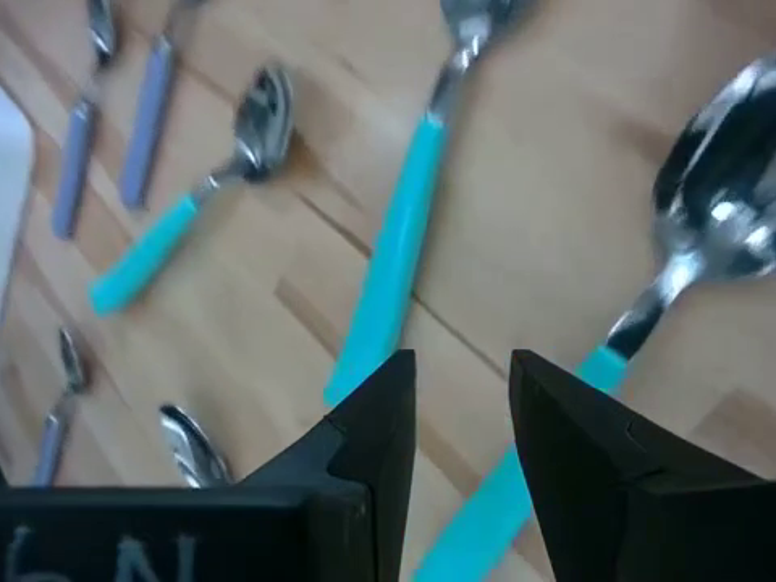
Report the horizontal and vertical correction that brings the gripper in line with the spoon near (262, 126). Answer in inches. Shift 3.0 inches left and 1.6 inches up.
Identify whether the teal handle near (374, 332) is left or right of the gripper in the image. Hmm, left.
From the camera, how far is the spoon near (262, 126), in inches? 8.4 inches or so.
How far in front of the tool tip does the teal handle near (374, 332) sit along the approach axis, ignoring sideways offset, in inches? I'd say 2.8 inches.
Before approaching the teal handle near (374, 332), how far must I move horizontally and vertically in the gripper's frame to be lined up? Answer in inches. It's 1.1 inches left and 1.0 inches down.
